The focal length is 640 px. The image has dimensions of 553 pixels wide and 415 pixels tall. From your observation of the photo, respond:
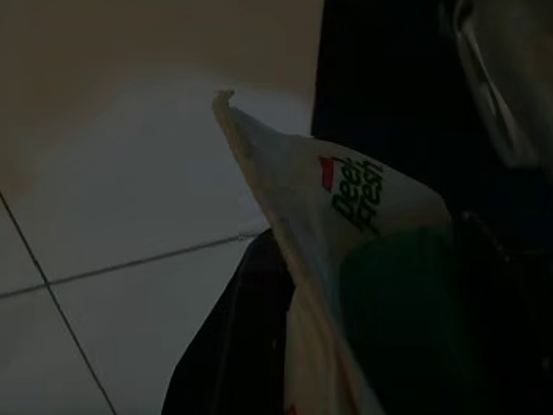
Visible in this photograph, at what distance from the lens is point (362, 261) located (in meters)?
0.093

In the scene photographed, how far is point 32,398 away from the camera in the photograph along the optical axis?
0.894 metres

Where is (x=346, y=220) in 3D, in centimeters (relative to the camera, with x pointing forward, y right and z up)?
(9.8, 1.1, -0.2)

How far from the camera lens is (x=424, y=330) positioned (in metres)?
0.085

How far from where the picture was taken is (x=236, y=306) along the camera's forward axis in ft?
0.247

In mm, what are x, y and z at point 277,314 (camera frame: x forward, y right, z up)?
(76, 0, -13)

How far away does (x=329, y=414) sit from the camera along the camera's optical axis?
2.69 inches

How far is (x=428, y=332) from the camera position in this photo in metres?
0.084

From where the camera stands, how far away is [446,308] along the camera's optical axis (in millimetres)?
84

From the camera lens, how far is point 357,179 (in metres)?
0.102

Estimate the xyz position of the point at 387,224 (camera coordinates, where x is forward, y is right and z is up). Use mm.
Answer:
(100, 18, -3)

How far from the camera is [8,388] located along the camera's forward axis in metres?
0.895
